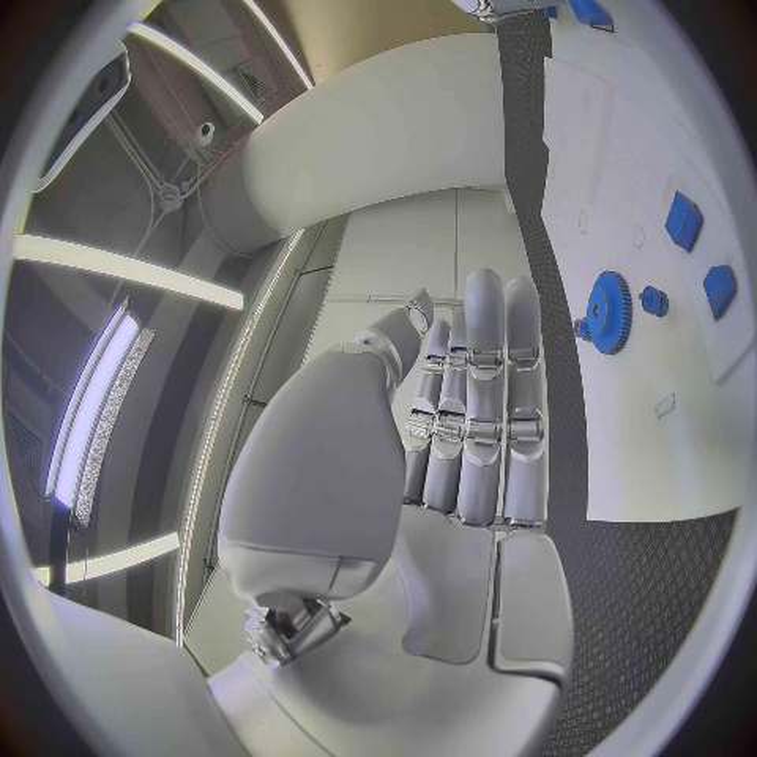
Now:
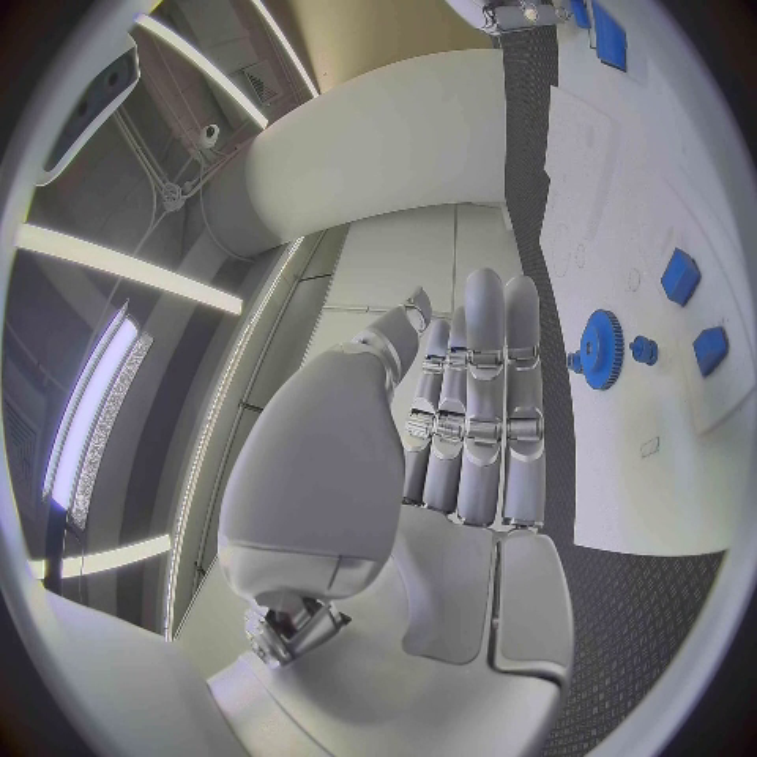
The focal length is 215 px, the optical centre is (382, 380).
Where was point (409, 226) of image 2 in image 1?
[409, 213]
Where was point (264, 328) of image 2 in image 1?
[266, 323]
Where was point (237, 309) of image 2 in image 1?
[239, 305]
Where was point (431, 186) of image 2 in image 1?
[430, 172]
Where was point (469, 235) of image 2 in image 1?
[470, 220]
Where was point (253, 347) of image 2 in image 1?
[256, 343]
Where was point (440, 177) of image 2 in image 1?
[439, 162]
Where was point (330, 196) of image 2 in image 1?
[328, 187]
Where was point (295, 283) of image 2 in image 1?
[296, 276]
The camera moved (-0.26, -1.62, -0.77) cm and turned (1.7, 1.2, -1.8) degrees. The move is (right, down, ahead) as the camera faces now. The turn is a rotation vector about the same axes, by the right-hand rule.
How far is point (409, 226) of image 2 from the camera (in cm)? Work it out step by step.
Match in image 1: (409, 213)
Lens distortion: too large to triangulate
Depth by eye ~ 142.9 cm
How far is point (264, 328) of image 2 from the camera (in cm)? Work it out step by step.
Match in image 1: (266, 323)
Lens distortion: too large to triangulate
Depth by eye ~ 165.1 cm
